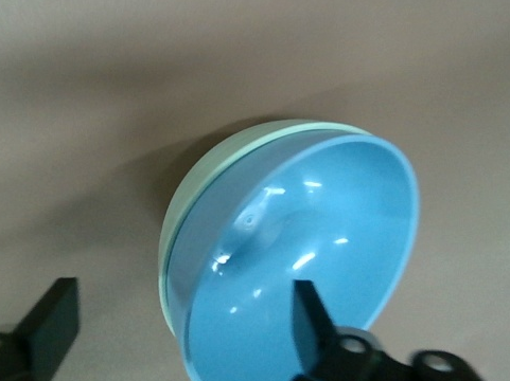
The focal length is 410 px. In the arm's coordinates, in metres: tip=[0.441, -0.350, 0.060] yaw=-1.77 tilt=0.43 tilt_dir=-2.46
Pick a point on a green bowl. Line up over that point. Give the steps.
Green bowl: at (185, 195)
Going straight down, the gripper lands at: (186, 293)
Gap right in the image ≈ 0.012 m
Gap up in the image ≈ 0.021 m
Image right, in the arm's axes = (cos(yaw), sin(yaw)) = (cos(-1.77), sin(-1.77)) = (-0.198, -0.980)
Image up, in the arm's axes = (-sin(yaw), cos(yaw)) = (0.980, -0.198)
Move = gap right * image right + gap up * image up = 0.012 * (-0.198, -0.980) + 0.021 * (0.980, -0.198) = (0.018, -0.016) m
New position = tip + move = (0.441, -0.350) + (0.018, -0.016) = (0.459, -0.366) m
Length of the move = sqrt(0.018^2 + (-0.016)^2) = 0.024 m
Lined up already (within 0.02 m)? 0.024 >= 0.02, so no
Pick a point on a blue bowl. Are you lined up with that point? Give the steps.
Blue bowl: at (315, 249)
Going straight down, the gripper lands at: (186, 293)
Gap right in the image ≈ 0.087 m
Gap up in the image ≈ -0.028 m (measured in the arm's xy plane; from this camera angle, the point appears above the landing spot)
Image right, in the arm's axes = (cos(yaw), sin(yaw)) = (cos(-1.77), sin(-1.77)) = (-0.198, -0.980)
Image up, in the arm's axes = (-sin(yaw), cos(yaw)) = (0.980, -0.198)
Move = gap right * image right + gap up * image up = 0.087 * (-0.198, -0.980) + (-0.028) * (0.980, -0.198) = (-0.045, -0.080) m
New position = tip + move = (0.441, -0.350) + (-0.045, -0.080) = (0.396, -0.430) m
Length of the move = sqrt((-0.045)^2 + (-0.080)^2) = 0.092 m
Lined up (within 0.02 m)? 0.092 >= 0.02, so no
